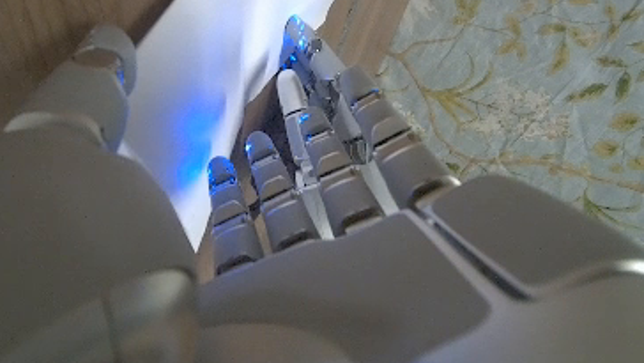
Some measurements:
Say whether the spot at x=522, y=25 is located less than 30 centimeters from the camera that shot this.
No
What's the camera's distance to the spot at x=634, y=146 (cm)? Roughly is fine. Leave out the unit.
61
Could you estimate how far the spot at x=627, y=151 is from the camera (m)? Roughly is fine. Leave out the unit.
0.62
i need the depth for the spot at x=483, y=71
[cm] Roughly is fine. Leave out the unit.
64
